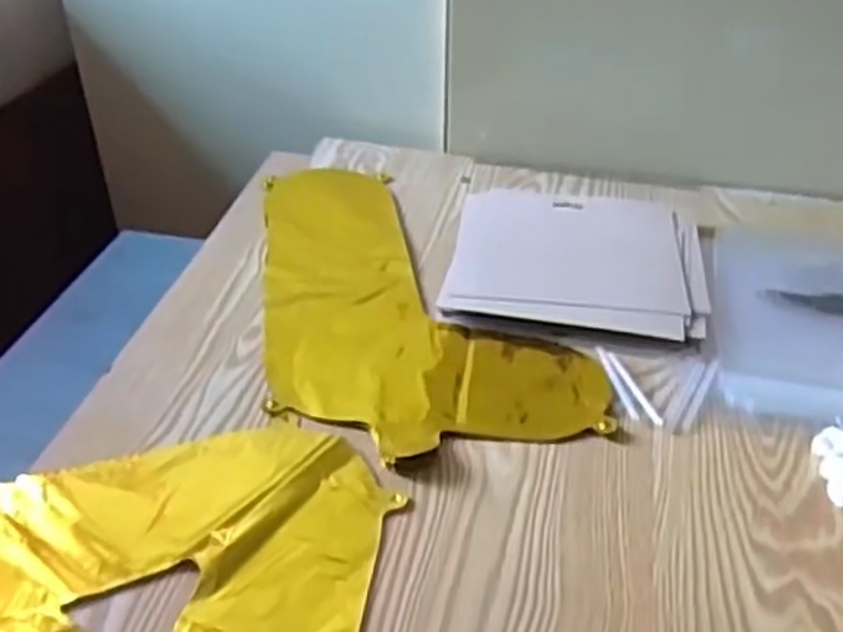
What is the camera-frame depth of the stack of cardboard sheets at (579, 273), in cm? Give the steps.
Edges: (445, 275), (692, 308)
Real size across the view ≈ 21.3 cm
Apparent size = √((692 − 445)² + (308 − 275)²) = 249 px
Focal length ≈ 880 px
Depth = focal length × real size ÷ apparent size = 880 × 21.3 ÷ 249 = 75.3 cm
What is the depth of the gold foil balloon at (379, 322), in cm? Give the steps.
Edges: (266, 377), (607, 377)
Real size across the view ≈ 28.6 cm
Apparent size = 607 − 266 = 341 px
Depth = focal length × real size ÷ apparent size = 880 × 28.6 ÷ 341 = 73.8 cm
